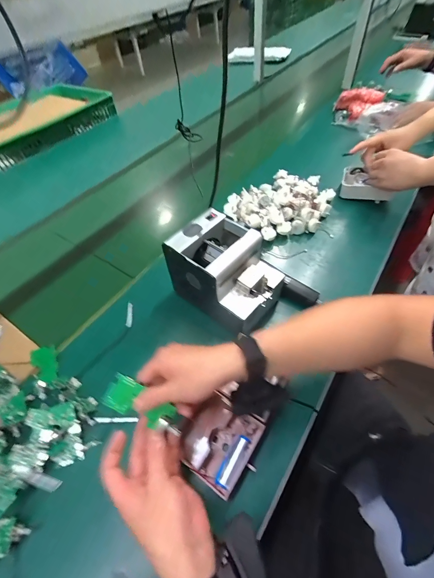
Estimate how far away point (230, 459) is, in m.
0.362
